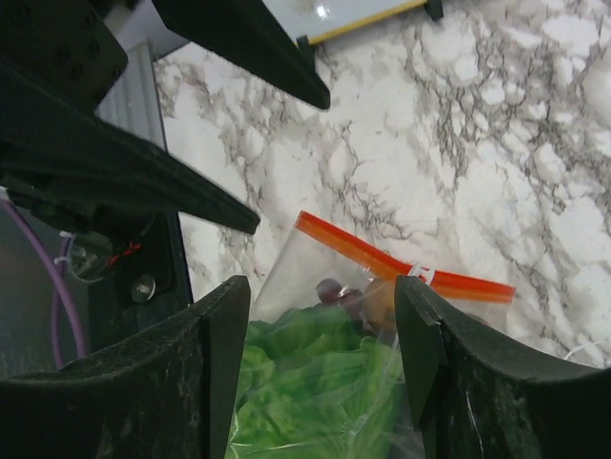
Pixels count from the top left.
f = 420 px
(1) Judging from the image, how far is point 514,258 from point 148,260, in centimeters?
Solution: 37.3 cm or so.
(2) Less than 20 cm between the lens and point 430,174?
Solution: no
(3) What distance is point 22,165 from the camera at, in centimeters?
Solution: Point 22,165 sits about 13.7 cm away.
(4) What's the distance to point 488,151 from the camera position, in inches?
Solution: Approximately 14.6 in.
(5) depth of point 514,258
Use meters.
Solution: The camera is 0.331 m from point 514,258.
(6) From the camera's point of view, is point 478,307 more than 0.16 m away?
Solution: yes
